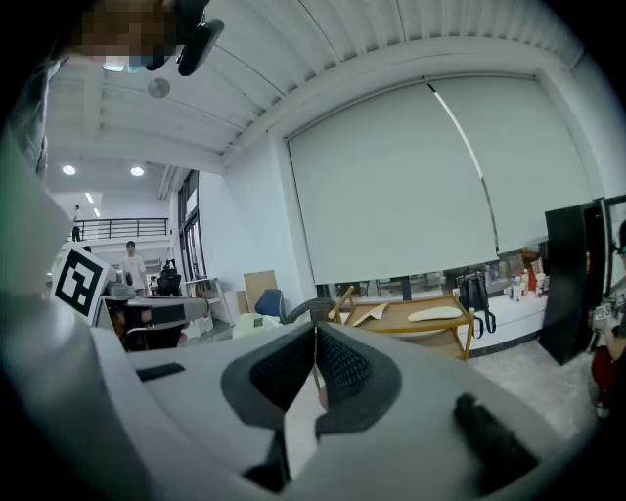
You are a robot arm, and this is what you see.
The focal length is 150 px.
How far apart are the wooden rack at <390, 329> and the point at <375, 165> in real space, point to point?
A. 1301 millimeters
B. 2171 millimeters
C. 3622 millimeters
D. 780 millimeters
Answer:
A
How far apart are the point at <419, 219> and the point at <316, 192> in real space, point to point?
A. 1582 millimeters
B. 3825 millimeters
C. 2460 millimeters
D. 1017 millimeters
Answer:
D
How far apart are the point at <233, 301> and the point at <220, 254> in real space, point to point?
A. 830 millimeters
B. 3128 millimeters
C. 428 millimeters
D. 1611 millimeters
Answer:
A
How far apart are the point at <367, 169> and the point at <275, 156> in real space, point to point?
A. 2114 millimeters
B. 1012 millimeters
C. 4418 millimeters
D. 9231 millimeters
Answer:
B
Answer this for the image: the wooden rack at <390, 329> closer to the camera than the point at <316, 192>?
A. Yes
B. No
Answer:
A
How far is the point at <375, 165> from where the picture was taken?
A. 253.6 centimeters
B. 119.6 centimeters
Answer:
B
